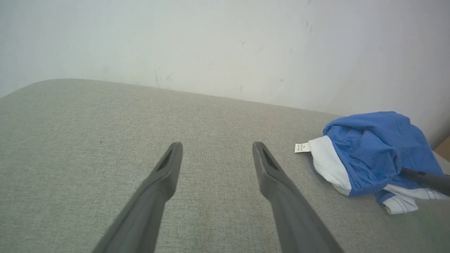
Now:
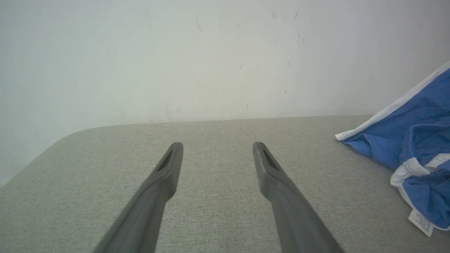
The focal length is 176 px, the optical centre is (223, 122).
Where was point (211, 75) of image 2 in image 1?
[210, 46]
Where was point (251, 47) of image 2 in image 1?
[257, 25]
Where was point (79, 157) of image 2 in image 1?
[50, 104]
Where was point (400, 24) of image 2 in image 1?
[403, 36]
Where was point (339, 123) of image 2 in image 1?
[327, 119]
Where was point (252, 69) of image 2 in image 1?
[254, 49]
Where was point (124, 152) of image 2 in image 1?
[103, 107]
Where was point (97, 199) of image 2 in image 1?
[66, 150]
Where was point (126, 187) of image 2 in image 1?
[102, 142]
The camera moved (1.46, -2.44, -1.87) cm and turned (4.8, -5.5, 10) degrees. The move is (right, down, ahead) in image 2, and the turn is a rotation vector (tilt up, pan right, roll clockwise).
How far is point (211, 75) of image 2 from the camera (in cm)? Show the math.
Same point in image 1: (210, 46)
Lens distortion: small
Corrected for the turn = (210, 46) rotated by (-4.8, 5.5, -10) degrees = (216, 65)
Shift in y = 65 − 75 = -10 px
Pixels from centre = 65 − 122 = -57 px
Depth = (focal length × move down − pixels from centre × move ahead) ÷ shift = (176 × (-2.44) − (-57) × (-1.87)) ÷ (-10) = (-429.44 − 106.59) ÷ (-10) = -536.03 ÷ (-10) = 53.6 cm
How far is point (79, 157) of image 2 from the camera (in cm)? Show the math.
Same point in image 1: (50, 104)
Lens distortion: too large to triangulate
Estimated depth ≈ 33.2 cm
